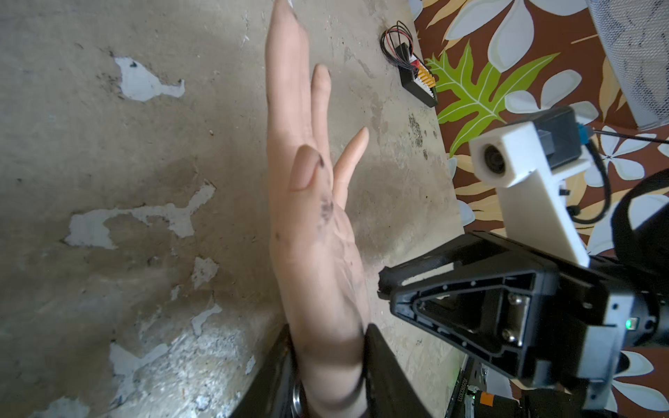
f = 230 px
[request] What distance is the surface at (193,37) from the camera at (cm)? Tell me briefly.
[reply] The surface at (193,37) lies at roughly 14.7 cm from the camera.
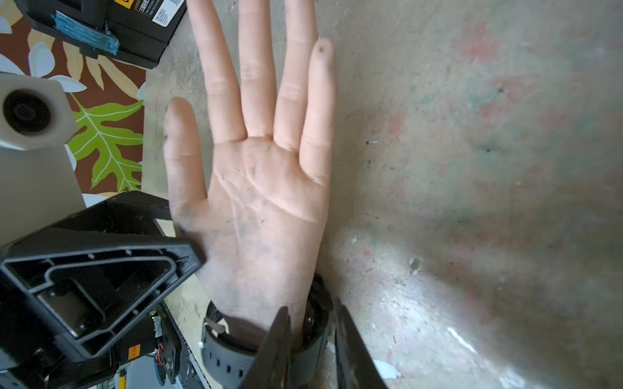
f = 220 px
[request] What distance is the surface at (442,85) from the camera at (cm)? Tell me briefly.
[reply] The surface at (442,85) lies at roughly 11.1 cm from the camera.
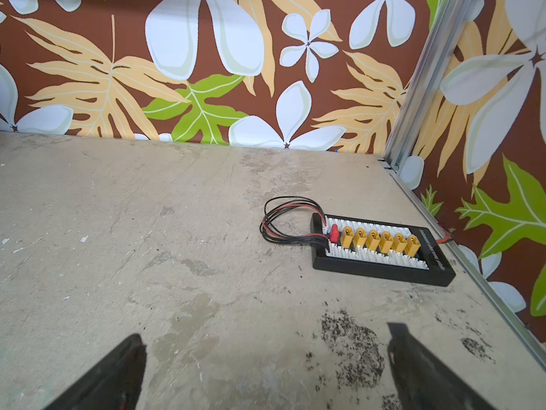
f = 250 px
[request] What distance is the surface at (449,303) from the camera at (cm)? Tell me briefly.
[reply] The surface at (449,303) lies at roughly 24.8 cm from the camera.
